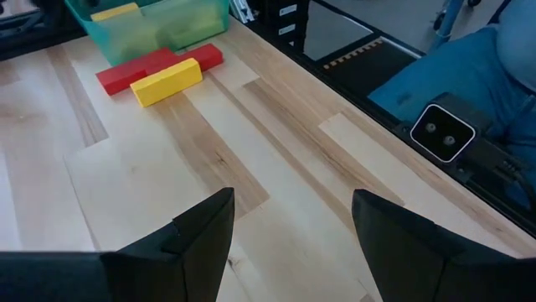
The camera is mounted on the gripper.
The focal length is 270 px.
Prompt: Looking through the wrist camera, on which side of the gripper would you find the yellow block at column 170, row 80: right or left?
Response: left

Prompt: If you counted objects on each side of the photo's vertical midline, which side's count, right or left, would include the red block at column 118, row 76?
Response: left

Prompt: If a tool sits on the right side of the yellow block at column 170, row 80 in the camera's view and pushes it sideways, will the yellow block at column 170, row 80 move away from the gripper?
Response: yes

